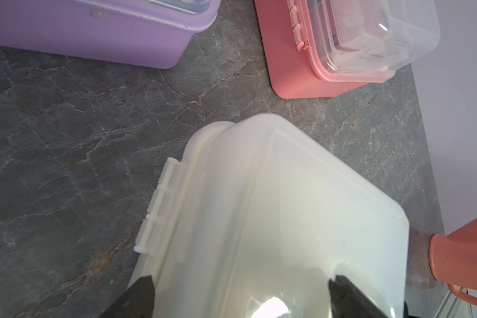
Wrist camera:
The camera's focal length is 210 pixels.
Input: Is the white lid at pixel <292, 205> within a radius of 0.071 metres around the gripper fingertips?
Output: yes
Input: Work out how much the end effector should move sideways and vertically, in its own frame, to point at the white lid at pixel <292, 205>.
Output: right by 0.025 metres, up by 0.032 metres
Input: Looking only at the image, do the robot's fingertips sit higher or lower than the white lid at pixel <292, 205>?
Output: lower
